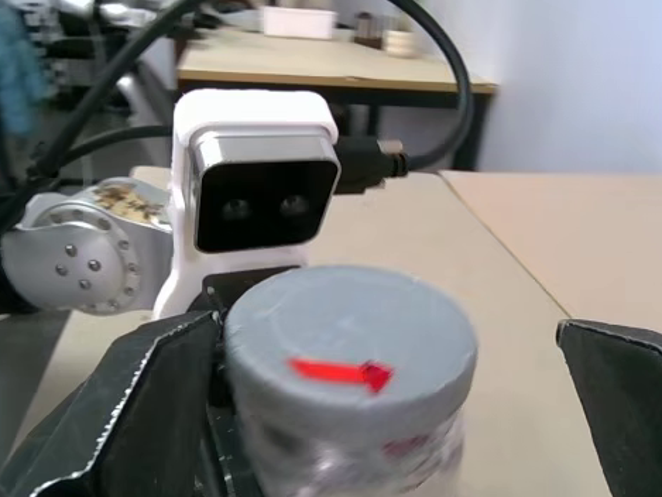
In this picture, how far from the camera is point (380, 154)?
0.189 meters
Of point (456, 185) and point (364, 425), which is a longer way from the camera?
point (456, 185)
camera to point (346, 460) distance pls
0.095 meters
